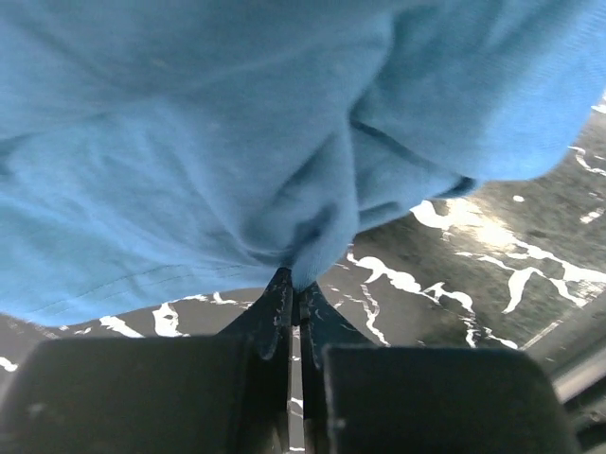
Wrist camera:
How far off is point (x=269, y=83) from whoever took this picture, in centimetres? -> 8.1 cm
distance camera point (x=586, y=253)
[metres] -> 0.141 m
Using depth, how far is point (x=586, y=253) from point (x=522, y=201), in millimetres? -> 34 mm
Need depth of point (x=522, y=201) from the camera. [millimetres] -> 138 mm
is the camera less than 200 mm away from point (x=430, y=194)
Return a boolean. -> True
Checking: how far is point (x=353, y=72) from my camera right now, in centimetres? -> 7.8 cm
